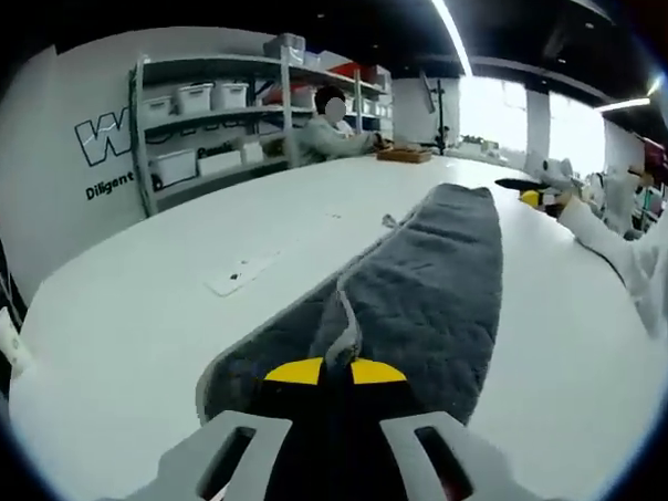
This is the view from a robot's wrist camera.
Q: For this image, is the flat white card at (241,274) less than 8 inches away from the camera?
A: nope
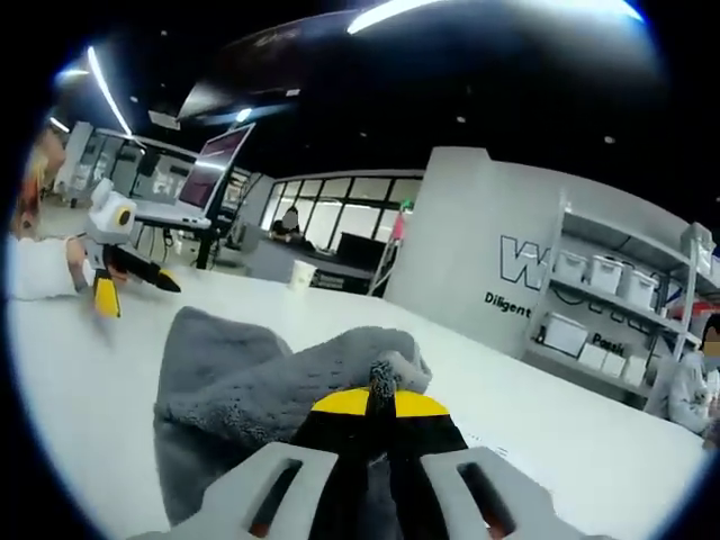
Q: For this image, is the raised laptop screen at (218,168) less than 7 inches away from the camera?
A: nope
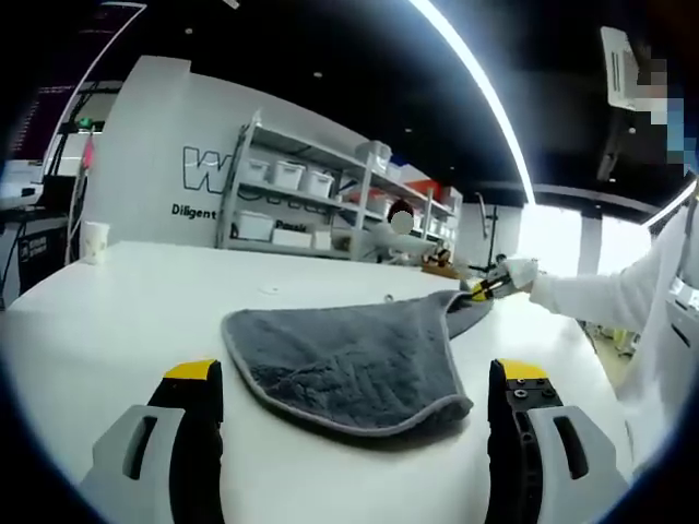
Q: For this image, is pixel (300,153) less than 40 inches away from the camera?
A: nope
